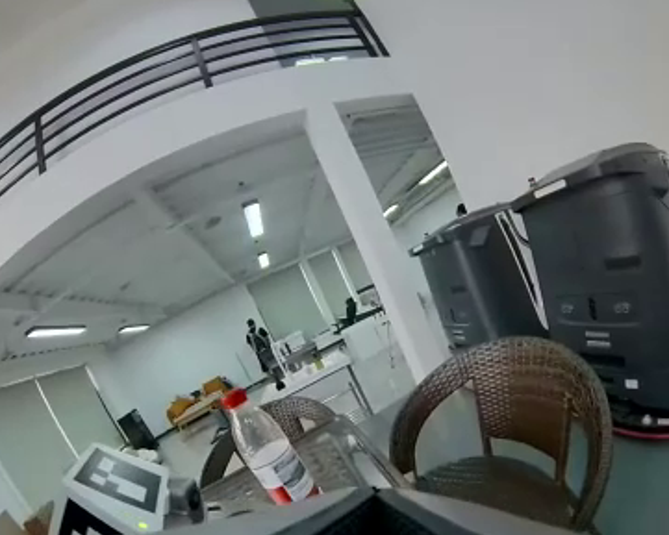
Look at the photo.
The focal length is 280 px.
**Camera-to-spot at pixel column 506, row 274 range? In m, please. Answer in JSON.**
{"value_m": 1.35}

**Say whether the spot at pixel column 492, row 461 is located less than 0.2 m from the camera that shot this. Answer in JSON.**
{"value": false}

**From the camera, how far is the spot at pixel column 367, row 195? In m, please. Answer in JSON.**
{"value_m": 2.09}

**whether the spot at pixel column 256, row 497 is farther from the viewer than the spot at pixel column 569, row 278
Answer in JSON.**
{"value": false}

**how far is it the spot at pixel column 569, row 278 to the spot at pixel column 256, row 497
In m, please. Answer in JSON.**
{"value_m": 1.17}

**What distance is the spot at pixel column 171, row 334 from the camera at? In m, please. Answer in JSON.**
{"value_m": 5.29}

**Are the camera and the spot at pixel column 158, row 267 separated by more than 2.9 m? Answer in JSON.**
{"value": true}

